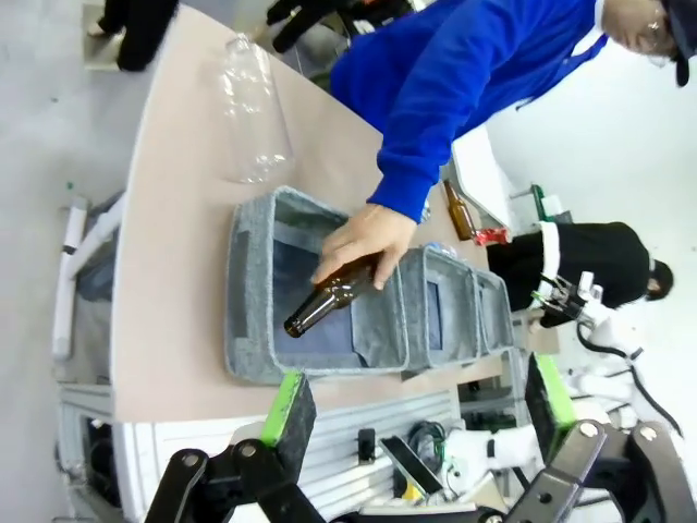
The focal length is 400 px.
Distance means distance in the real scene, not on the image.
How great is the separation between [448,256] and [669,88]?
8.485ft

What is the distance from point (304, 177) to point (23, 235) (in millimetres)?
896

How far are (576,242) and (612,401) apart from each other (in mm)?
920

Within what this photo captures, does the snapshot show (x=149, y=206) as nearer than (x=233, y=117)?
Yes

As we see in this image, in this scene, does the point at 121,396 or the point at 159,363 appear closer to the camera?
the point at 121,396

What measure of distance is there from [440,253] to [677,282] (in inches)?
112.68

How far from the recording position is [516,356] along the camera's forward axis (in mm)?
2017

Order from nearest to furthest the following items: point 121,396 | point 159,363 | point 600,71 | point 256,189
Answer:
1. point 121,396
2. point 159,363
3. point 256,189
4. point 600,71

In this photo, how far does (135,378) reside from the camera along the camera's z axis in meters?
0.355

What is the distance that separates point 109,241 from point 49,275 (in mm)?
376

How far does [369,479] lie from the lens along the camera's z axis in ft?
2.616

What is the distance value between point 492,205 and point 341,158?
3.550 feet

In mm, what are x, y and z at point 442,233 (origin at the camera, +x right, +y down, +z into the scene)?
(258, -93, 1063)

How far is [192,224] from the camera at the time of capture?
1.491 feet

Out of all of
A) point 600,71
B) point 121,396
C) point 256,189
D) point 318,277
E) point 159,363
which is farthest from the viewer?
point 600,71

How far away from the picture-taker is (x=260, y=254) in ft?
1.416

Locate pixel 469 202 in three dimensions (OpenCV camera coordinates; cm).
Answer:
(45.9, -24.8, 143.6)

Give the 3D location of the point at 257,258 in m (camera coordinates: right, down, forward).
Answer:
(-0.102, -0.010, 0.434)

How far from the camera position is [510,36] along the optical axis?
21.77 inches

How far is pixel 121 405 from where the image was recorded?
33.5 centimetres

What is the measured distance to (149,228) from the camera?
1.331 feet

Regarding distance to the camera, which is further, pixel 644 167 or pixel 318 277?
pixel 644 167

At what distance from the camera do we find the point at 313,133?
0.690m
